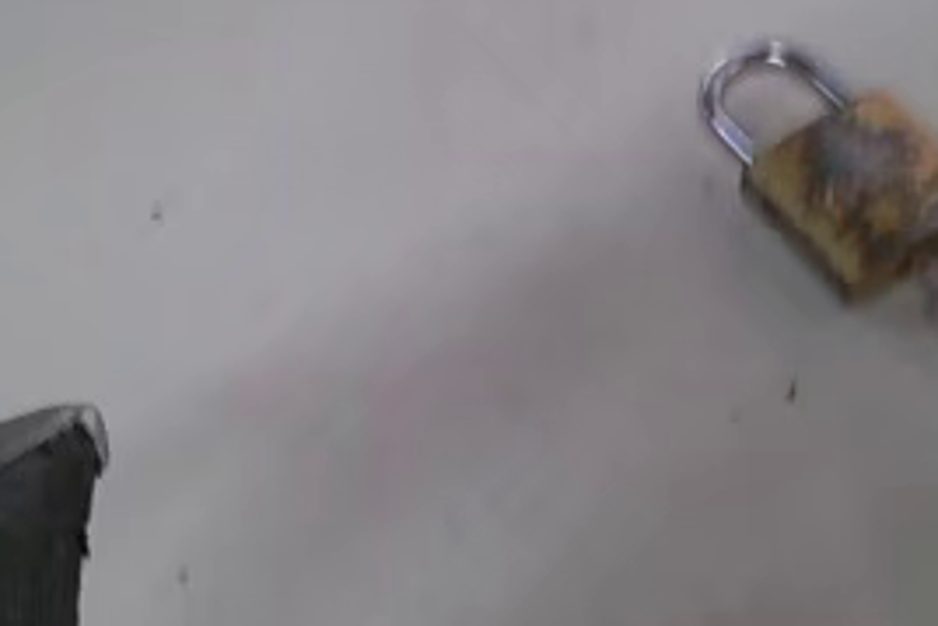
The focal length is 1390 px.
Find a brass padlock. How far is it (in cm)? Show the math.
Position in the image: (869, 187)
Edge pixels: (810, 258), (936, 136)
Size in pixels = sqrt((936 - 810)**2 + (258 - 136)**2) = 175 px
Actual size ~ 2.3 cm
Depth = focal length * actual size / size in pixels = 1390 * 2.3 / 175 = 18.3 cm
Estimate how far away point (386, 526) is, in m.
0.163
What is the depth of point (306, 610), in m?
0.157
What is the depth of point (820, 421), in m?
0.164
